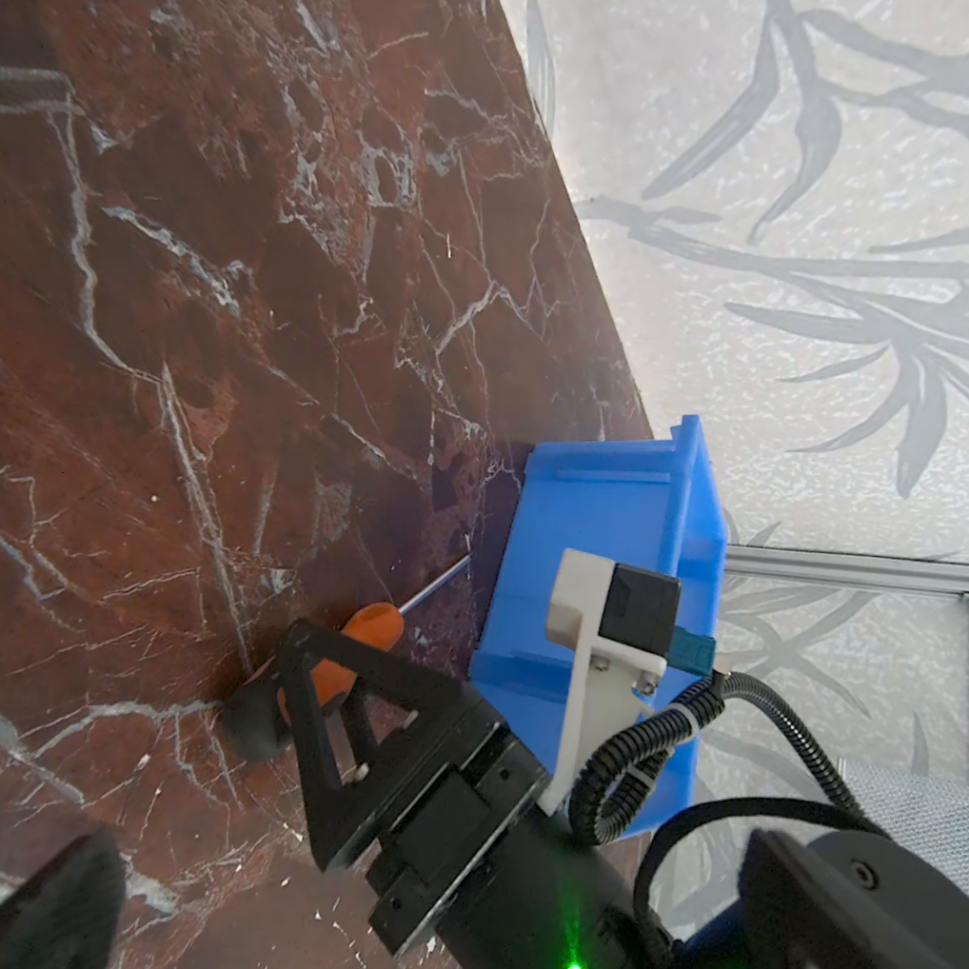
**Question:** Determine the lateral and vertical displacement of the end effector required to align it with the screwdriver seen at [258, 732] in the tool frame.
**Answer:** 67 millimetres left and 105 millimetres down

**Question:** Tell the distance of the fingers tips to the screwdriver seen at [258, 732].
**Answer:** approximately 180 millimetres

